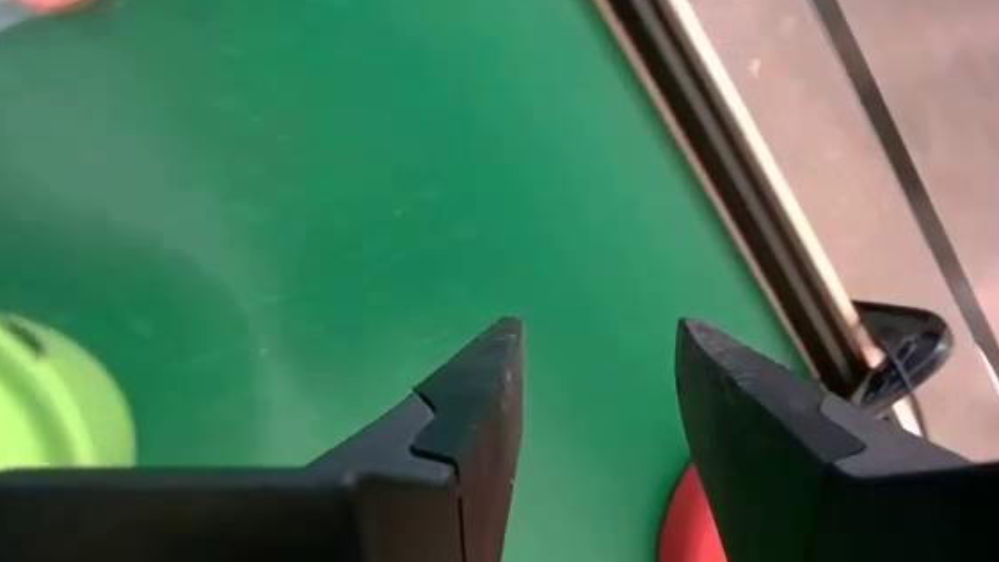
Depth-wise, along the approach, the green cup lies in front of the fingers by 0.6 inches.
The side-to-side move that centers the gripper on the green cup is 4.9 inches to the left.
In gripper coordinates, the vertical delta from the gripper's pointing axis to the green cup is 1.0 inches down.
